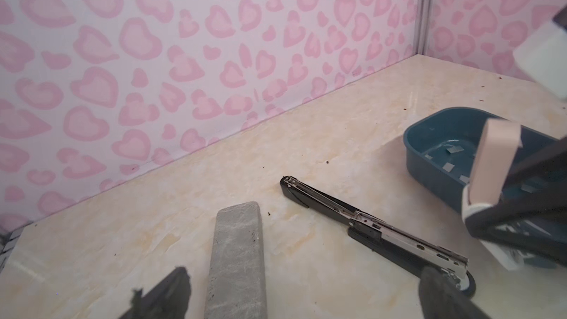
**How far left or right should I steer the arm to line up with the grey speckled block @ (236,312) in cm? Tell me briefly.**
Best guess: 6.9 cm left.

**How far ahead, along the approach direction, is the grey speckled block @ (236,312) from the gripper fingers in cm? Tell me briefly.**
About 9.4 cm.

**I'd like to know the vertical offset, gripper frame, from my fingers' line to the grey speckled block @ (236,312). Use cm. Tell me briefly.**
Estimate: 18.0 cm down.

